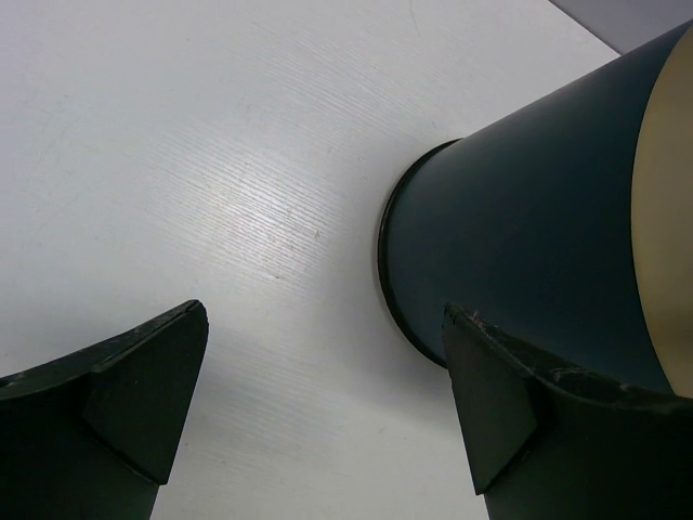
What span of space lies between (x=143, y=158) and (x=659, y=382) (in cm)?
35.8

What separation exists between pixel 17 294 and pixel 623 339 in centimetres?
38.3

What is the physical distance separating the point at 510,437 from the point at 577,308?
117 mm

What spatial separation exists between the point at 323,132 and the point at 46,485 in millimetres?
352

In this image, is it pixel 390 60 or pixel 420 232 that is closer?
pixel 420 232

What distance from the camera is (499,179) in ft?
0.779

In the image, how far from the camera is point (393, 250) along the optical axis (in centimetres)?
36.1

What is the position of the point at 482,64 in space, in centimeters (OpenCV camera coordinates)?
(14.9, -20.6, 43.5)

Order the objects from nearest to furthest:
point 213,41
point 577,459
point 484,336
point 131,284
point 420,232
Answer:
point 577,459 → point 484,336 → point 420,232 → point 131,284 → point 213,41

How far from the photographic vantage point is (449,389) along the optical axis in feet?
1.355

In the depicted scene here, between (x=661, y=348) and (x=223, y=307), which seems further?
(x=223, y=307)

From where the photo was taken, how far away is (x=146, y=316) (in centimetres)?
34.0

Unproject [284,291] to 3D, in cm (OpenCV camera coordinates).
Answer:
(-4.7, 2.4, 37.1)

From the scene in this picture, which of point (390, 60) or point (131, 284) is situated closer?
point (131, 284)

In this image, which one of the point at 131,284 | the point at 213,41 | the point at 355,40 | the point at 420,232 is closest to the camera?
the point at 420,232

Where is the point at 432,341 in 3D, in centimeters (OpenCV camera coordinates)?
(7.8, 6.4, 35.3)

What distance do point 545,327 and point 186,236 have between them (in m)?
0.273

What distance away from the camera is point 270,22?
1.225 feet

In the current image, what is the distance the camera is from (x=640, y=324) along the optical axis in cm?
15.7

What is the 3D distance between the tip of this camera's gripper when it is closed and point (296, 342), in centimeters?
23.1

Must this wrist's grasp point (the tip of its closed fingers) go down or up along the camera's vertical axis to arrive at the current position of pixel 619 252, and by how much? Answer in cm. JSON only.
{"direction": "up", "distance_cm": 2.1}

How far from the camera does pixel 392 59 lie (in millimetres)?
406

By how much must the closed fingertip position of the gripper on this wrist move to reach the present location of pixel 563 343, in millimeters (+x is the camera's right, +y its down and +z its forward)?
(112, 21, 50)

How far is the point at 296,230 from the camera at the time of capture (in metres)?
0.375

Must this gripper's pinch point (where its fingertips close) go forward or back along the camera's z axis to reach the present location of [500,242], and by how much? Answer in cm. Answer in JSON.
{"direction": "forward", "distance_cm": 8.0}

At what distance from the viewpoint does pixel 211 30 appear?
0.359 meters

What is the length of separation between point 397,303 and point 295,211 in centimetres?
12.1
